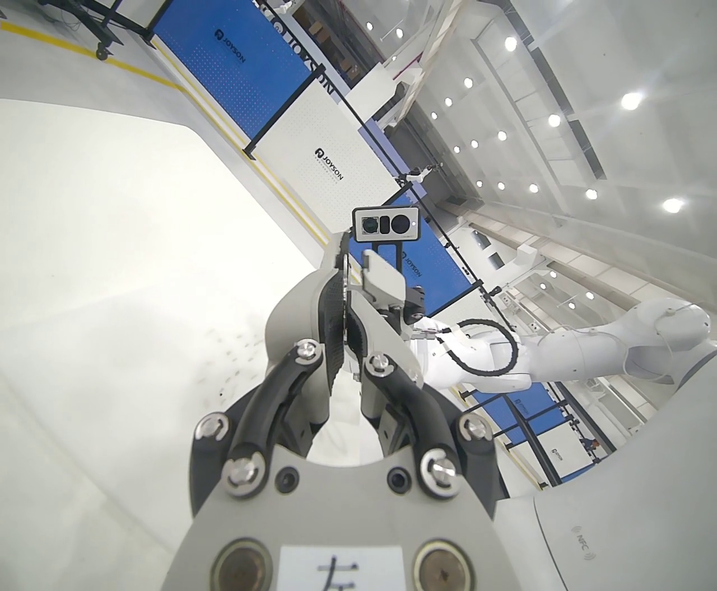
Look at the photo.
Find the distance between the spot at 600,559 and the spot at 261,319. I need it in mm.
511 mm.
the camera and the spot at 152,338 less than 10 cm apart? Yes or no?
No.
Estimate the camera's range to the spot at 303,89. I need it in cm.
244.9 cm.
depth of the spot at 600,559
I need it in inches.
10.4 in.
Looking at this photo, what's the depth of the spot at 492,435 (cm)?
7.3 cm.
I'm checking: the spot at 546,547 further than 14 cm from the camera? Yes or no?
Yes.
